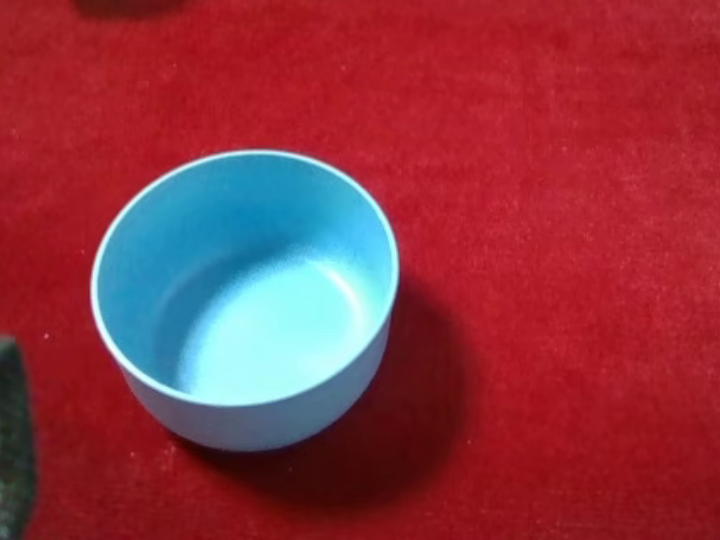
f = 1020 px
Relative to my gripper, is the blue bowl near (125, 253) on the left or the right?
Left, no doubt.
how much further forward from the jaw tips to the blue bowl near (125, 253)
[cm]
Looks like 26 centimetres.
